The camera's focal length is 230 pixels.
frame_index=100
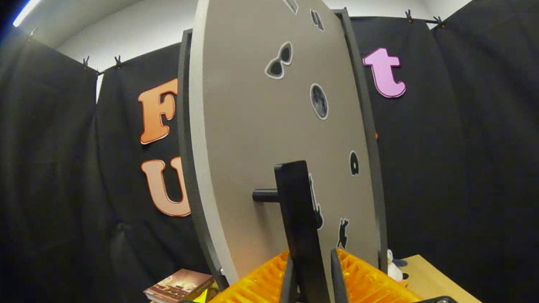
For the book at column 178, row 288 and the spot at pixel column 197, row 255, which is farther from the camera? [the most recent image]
the spot at pixel column 197, row 255

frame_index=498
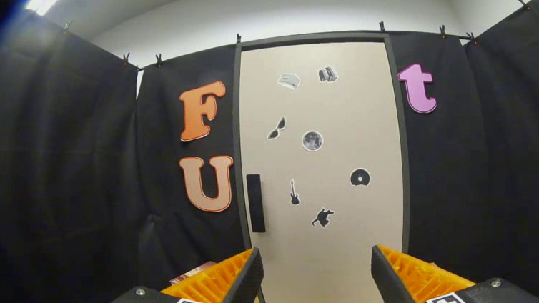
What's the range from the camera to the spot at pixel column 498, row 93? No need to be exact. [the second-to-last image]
55 cm

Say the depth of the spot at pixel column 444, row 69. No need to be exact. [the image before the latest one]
80 cm

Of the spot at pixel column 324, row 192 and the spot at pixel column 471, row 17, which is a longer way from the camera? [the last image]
the spot at pixel column 471, row 17

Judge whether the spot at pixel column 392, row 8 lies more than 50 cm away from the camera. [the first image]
yes

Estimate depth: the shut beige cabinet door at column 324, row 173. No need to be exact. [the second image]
47 cm

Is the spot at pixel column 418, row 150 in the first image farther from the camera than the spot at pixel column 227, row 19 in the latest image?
no

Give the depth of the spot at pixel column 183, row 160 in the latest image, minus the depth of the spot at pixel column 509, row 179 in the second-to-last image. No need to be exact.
58 cm

